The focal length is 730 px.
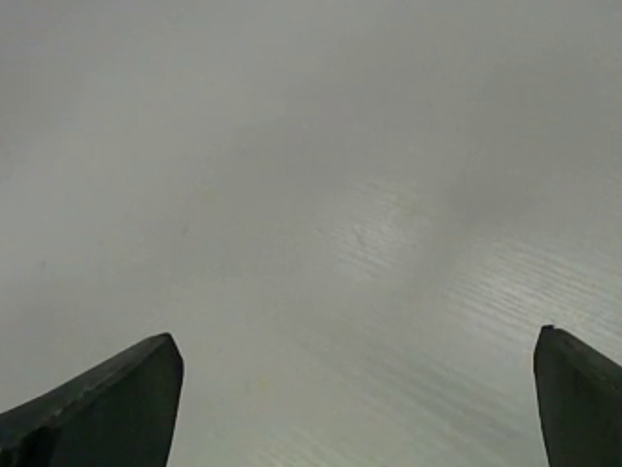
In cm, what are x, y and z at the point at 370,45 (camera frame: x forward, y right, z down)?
(37.7, 3.1, -9.7)

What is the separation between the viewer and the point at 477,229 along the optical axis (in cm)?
31.8

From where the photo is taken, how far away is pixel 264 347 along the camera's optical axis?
0.355 metres

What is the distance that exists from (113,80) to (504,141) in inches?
10.18

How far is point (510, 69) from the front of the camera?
0.333 metres

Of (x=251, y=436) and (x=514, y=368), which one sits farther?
(x=251, y=436)

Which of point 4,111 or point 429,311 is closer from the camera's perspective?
point 429,311

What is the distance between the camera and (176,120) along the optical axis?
0.430 meters

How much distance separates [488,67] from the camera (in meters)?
0.339

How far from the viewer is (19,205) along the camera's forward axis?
0.477 meters

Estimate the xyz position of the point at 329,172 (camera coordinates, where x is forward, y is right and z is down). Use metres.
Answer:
(0.367, 0.010, -0.030)

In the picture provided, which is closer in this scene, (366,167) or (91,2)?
(366,167)

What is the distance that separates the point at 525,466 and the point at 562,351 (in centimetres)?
17.2

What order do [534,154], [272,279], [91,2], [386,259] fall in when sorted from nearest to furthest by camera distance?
[534,154] < [386,259] < [272,279] < [91,2]

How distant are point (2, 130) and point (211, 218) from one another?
199 mm

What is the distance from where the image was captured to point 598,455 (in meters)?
0.103

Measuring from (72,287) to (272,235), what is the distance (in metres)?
0.134

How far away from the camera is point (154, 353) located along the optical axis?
13.5 centimetres

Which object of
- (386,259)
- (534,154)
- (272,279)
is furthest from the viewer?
(272,279)

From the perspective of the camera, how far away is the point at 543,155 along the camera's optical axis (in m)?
0.313

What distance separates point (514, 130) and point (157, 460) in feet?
0.783

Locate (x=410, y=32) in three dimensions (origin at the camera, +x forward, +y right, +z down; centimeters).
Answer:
(36.7, 5.1, -10.1)

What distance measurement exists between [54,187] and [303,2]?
191 mm
